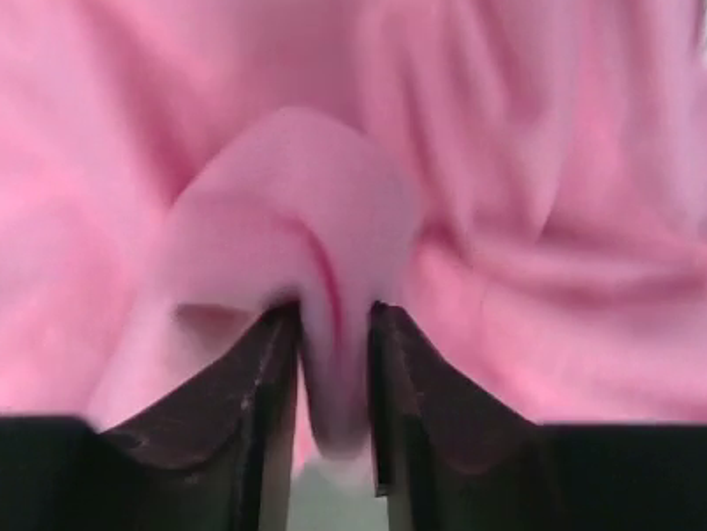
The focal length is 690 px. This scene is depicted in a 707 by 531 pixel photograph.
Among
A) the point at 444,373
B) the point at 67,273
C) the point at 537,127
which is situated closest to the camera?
the point at 444,373

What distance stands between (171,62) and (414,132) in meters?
0.055

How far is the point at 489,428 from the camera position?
8.1 centimetres

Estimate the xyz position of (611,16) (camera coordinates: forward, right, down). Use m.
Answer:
(0.153, 0.058, -0.056)

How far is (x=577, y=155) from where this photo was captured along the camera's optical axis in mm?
168

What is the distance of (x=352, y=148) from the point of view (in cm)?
14.5

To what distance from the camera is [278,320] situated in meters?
0.137

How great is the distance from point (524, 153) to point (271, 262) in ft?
0.191

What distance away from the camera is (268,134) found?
14.4cm

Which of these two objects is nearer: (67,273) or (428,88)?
(428,88)

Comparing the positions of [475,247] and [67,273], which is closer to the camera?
[475,247]

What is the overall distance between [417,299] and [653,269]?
0.057m

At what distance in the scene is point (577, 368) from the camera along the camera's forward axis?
16.9cm

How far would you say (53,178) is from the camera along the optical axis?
0.597 feet

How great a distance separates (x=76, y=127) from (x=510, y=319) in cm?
11.3

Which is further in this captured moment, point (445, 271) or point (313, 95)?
point (445, 271)

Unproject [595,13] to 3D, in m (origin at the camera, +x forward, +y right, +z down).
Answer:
(0.153, 0.055, -0.057)

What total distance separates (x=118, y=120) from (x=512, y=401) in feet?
0.347

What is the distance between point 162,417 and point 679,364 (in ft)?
0.424

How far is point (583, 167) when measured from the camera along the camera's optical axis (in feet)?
0.554

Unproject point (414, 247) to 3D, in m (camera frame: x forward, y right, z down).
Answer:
(0.168, 0.015, -0.005)

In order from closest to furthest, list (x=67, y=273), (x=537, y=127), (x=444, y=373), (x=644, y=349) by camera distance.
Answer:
1. (x=444, y=373)
2. (x=537, y=127)
3. (x=644, y=349)
4. (x=67, y=273)

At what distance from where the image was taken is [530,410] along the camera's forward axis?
0.286 feet
